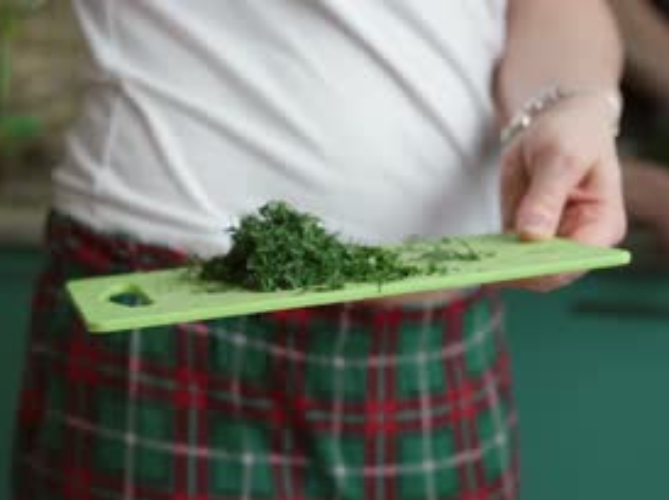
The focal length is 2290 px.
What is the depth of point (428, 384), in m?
1.483
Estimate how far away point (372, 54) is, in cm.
140.2
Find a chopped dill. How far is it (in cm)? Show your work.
Position in the image: (321, 254)
Edges: (208, 259), (482, 257)
Apparent size = sqrt((482 - 208)^2 + (259 - 257)^2) = 274 px
Real size: about 14.1 cm
Depth = focal length * real size / apparent size = 2290 * 14.1 / 274 = 117.8 cm
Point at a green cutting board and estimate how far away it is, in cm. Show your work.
Position in the image: (228, 303)
Edges: (76, 308), (628, 254)
Apparent size = sqrt((628 - 76)^2 + (308 - 254)^2) = 555 px
Real size: about 27.8 cm
Depth = focal length * real size / apparent size = 2290 * 27.8 / 555 = 114.7 cm
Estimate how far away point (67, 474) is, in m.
1.505
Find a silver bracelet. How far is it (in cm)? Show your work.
Position in the image: (550, 103)
Edges: (501, 130), (618, 98)
Apparent size = sqrt((618 - 501)^2 + (130 - 98)^2) = 121 px
Real size: about 7.3 cm
Depth = focal length * real size / apparent size = 2290 * 7.3 / 121 = 138.2 cm
